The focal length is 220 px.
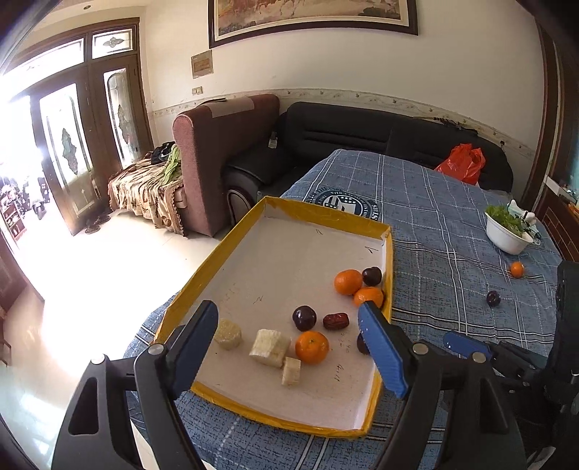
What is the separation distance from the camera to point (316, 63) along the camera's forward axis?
1343 millimetres

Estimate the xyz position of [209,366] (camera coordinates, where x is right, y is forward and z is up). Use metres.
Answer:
(-0.085, 0.202, -0.133)

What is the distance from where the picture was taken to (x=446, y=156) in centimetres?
115.5

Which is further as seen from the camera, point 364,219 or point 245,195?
point 245,195

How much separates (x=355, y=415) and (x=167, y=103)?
3189 mm

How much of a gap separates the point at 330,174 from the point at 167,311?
50.9 centimetres

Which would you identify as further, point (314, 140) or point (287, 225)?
point (314, 140)

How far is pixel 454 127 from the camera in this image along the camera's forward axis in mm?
1126

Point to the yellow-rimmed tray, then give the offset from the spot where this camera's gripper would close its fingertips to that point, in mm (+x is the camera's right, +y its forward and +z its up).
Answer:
[217,253], offset (-95, 159, 21)

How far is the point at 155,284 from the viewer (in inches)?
49.47

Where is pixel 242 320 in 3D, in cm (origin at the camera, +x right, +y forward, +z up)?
(-5.5, 25.1, -9.3)

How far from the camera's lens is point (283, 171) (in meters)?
1.452

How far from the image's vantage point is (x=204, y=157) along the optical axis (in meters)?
1.188

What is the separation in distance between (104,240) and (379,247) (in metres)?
2.331

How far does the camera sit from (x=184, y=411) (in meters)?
0.156

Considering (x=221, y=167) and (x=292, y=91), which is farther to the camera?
(x=292, y=91)

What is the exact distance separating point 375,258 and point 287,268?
142 millimetres

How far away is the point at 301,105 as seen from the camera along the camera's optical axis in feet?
4.914

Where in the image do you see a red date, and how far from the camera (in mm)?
(336,321), 237 mm
